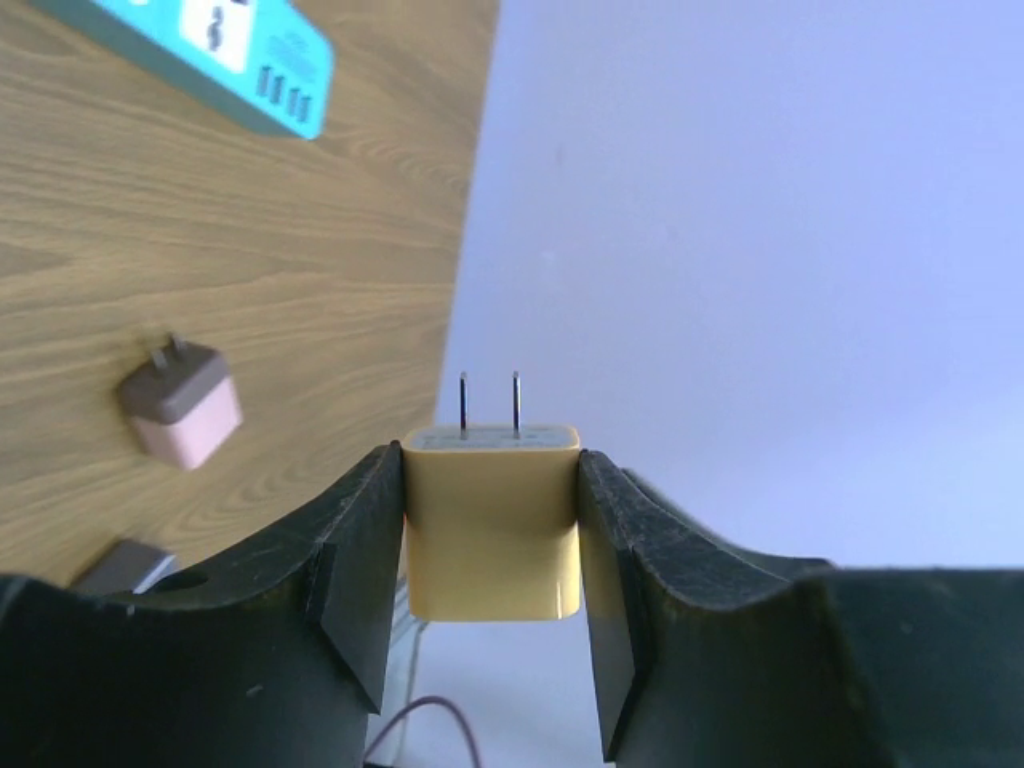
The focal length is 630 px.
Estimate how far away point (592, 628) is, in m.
0.118
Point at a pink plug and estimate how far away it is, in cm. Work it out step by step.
Location: (180, 399)
Opposite edges: (142, 441), (224, 363)
Span in pixels = √((224 - 142)² + (441 - 363)²) = 113 px
Actual span ≈ 4.9 cm
Depth = focal length × actual span / span in pixels = 630 × 4.9 / 113 = 27.3 cm
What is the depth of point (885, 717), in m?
0.031
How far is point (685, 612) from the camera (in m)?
0.055
